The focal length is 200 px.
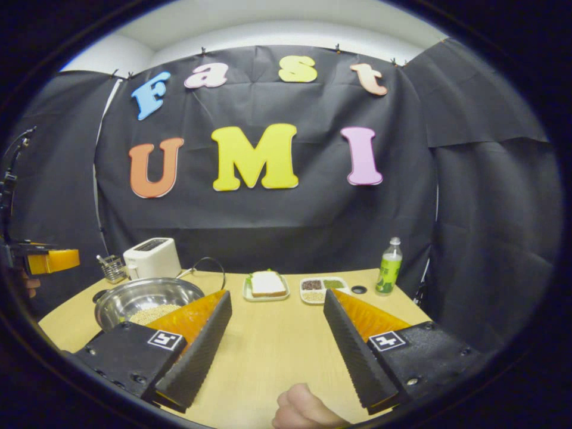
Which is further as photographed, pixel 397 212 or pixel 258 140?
pixel 397 212

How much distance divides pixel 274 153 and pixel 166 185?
0.521 metres

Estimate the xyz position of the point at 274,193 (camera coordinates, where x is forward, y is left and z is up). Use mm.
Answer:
(819, 49, 100)

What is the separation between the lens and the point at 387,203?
2.875 feet

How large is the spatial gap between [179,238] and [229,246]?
24.6cm

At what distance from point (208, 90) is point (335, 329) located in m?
1.068

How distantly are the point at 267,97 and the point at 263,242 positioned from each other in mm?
770

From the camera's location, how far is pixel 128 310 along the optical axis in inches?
12.31

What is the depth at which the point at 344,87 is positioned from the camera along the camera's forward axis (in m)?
0.762

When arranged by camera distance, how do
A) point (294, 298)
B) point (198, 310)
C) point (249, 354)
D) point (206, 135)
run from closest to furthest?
point (198, 310) → point (249, 354) → point (294, 298) → point (206, 135)

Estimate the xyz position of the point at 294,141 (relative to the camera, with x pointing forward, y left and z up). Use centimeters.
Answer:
(79.3, -4.1, 36.4)

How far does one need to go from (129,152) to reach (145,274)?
71.6 centimetres

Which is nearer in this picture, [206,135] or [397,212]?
[206,135]

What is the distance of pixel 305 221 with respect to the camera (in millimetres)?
846

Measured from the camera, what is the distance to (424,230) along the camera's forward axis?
88.0 cm

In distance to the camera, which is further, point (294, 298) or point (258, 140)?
point (258, 140)

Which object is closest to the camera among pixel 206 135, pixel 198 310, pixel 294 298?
pixel 198 310

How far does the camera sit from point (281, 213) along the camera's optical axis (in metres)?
0.831

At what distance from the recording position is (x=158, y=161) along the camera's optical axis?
0.733 m

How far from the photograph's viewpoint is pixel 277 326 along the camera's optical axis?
42.7 centimetres

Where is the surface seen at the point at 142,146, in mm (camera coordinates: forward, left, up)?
(704, 710, 395)

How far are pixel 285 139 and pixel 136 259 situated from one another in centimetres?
78.6

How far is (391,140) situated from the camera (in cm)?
83.1
